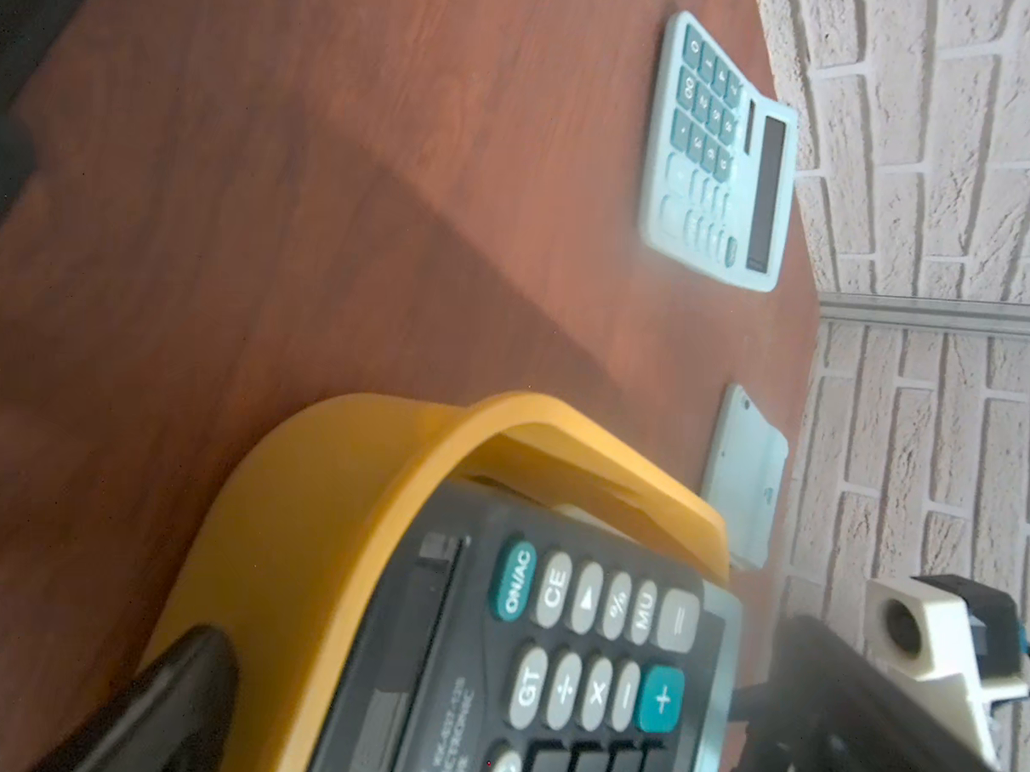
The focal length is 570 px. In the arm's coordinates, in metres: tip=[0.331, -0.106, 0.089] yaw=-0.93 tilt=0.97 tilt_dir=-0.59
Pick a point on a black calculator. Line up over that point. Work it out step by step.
Black calculator: pixel (541, 666)
Where the gripper would land: (414, 587)
Gap right in the image ~ 0.032 m
Gap up in the image ~ -0.034 m
Image right, in the arm's axes = (cos(yaw), sin(yaw)) = (cos(-0.93), sin(-0.93)) = (0.598, -0.802)
Image up, in the arm's axes = (-sin(yaw), cos(yaw)) = (0.802, 0.598)
Move = gap right * image right + gap up * image up = 0.032 * (0.598, -0.802) + (-0.034) * (0.802, 0.598) = (-0.008, -0.046) m
New position = tip + move = (0.331, -0.106) + (-0.008, -0.046) = (0.323, -0.152) m
Length of the move = sqrt((-0.008)**2 + (-0.046)**2) = 0.047 m
Lined up already (within 0.02 m)? 0.047 >= 0.02, so no
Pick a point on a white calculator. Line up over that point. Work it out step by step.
White calculator: pixel (717, 198)
Where the gripper would land: (414, 587)
Gap right in the image ~ 0.285 m
Gap up in the image ~ 0.068 m
Image right, in the arm's axes = (cos(yaw), sin(yaw)) = (cos(-0.93), sin(-0.93)) = (0.598, -0.802)
Image up, in the arm's axes = (-sin(yaw), cos(yaw)) = (0.802, 0.598)
Move = gap right * image right + gap up * image up = 0.285 * (0.598, -0.802) + 0.068 * (0.802, 0.598) = (0.225, -0.188) m
New position = tip + move = (0.331, -0.106) + (0.225, -0.188) = (0.556, -0.294) m
Length of the move = sqrt(0.225**2 + (-0.188)**2) = 0.293 m
Lined up already (within 0.02 m)? 0.293 >= 0.02, so no
